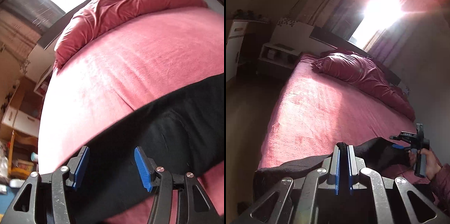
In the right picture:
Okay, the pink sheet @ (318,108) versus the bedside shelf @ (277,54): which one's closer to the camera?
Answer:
The pink sheet, it seems.
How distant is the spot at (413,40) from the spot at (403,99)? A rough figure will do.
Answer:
About 132 centimeters apart.
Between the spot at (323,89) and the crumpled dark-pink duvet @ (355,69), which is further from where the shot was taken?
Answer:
The crumpled dark-pink duvet @ (355,69) is deeper.
